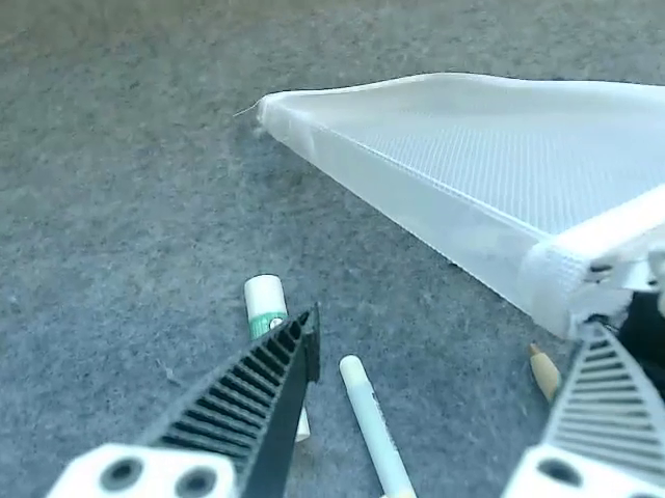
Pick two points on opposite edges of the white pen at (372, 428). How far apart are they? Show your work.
Physical size ≈ 1.2 cm
Edge pixels: (362, 433), (385, 424)
Apparent size = sqrt((385 - 362)^2 + (433 - 424)^2) = 25 px
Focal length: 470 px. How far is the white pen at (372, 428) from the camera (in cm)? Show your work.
Depth = focal length * physical size / apparent size = 470 * 1.2 / 25 = 22.6 cm
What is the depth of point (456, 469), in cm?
21.1
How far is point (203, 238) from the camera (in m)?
0.285
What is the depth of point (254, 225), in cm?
28.6
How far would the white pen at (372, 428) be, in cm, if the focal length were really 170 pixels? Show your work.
Depth = focal length * physical size / apparent size = 170 * 1.2 / 25 = 8.2 cm
